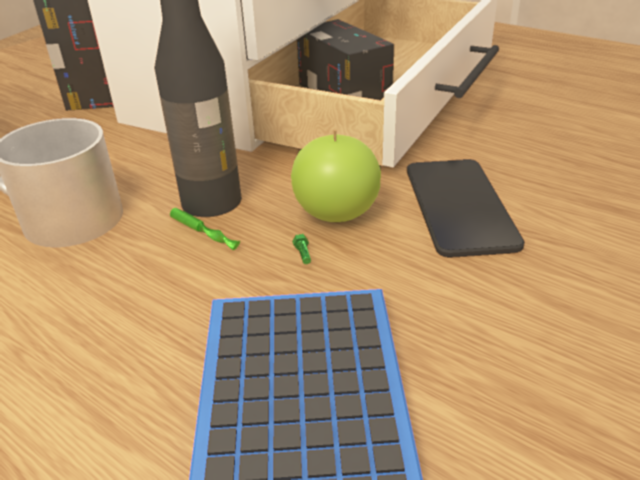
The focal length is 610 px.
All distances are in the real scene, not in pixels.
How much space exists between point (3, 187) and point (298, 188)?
11.31 inches

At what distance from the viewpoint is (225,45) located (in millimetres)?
628

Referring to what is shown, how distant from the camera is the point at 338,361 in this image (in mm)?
405

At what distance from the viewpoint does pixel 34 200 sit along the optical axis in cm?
52.3

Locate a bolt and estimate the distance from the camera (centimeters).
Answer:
(302, 247), 52.3 centimeters

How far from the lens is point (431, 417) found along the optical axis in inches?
15.24

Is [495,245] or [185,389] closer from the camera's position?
[185,389]

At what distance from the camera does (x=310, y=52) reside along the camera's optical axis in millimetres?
760

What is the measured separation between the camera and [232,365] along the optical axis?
40.6 cm

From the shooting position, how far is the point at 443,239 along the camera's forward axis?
20.76 inches

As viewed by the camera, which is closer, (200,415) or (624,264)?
(200,415)

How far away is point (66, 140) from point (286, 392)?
0.35 meters

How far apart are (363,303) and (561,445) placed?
16.0 cm

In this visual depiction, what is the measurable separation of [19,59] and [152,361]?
29.41 inches

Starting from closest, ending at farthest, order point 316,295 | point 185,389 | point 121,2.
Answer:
point 185,389, point 316,295, point 121,2

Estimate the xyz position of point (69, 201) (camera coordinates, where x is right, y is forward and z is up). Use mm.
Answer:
(-216, 530, 33)

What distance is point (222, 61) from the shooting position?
0.52 m

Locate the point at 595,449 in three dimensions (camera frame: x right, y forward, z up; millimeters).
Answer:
(164, 364, -124)
